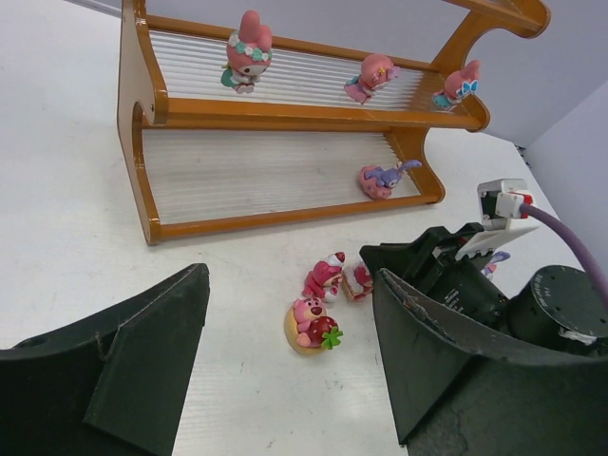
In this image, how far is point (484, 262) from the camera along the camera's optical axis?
1.154 feet

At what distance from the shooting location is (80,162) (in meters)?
0.432

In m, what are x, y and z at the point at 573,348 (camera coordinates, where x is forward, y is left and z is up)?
(0.244, -0.179, -0.077)

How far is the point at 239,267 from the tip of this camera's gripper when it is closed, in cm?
30.2

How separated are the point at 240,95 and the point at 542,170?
916 mm

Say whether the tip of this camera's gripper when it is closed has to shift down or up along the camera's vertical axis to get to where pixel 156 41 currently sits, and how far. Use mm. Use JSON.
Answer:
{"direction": "up", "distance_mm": 211}

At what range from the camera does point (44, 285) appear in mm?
347

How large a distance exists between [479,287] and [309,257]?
225 mm

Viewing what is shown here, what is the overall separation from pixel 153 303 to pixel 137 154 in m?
0.353

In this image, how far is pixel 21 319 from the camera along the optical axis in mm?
325

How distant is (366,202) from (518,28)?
1.001 ft

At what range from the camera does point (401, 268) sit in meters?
0.386

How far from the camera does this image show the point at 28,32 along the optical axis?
1.656 feet

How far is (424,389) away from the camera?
0.286 ft

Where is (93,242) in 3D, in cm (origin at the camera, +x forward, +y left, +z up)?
(38.8, 21.8, -1.1)

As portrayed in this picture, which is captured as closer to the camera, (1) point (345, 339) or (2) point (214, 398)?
(2) point (214, 398)

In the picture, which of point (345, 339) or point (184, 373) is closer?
point (184, 373)

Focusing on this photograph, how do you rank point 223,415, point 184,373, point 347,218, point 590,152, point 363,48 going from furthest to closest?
1. point 590,152
2. point 363,48
3. point 347,218
4. point 223,415
5. point 184,373

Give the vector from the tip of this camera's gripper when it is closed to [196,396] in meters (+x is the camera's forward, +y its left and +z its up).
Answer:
(0.199, 0.094, -0.137)

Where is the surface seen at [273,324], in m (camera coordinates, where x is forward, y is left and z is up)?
(0.420, 0.032, -0.103)

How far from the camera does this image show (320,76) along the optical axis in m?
0.473

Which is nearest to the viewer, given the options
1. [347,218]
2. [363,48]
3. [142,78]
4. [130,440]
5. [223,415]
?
[130,440]

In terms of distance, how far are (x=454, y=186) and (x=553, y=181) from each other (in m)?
0.399

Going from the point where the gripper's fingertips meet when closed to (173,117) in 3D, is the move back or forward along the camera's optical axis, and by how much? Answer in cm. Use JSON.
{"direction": "forward", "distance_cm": 17.1}

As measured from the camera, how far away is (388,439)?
0.400 meters

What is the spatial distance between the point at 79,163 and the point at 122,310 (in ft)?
1.342

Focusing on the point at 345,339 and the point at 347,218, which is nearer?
the point at 345,339
